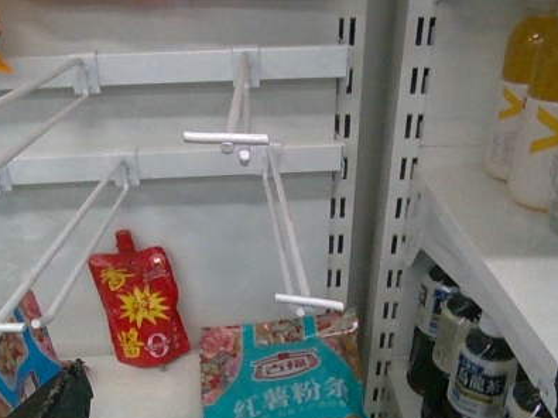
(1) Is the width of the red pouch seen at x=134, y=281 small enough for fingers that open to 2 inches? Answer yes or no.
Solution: no
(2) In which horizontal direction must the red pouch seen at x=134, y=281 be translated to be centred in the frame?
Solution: right
